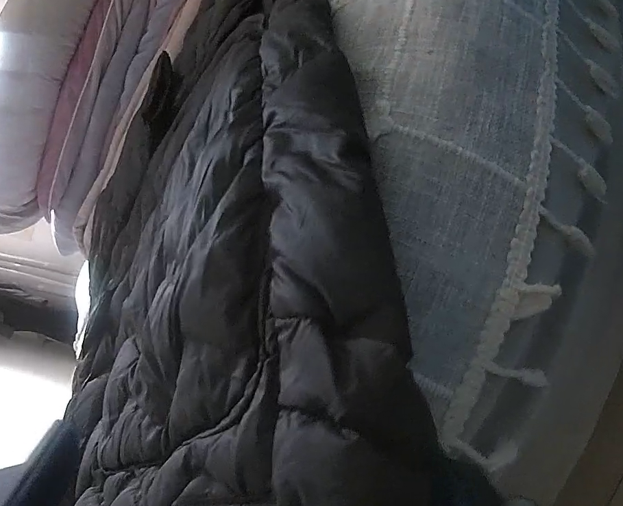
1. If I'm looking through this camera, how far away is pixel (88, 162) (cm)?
82.0
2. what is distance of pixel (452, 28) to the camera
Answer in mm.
144
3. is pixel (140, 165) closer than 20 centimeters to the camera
no
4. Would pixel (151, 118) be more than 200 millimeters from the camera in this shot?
yes
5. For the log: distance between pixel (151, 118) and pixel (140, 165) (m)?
0.053
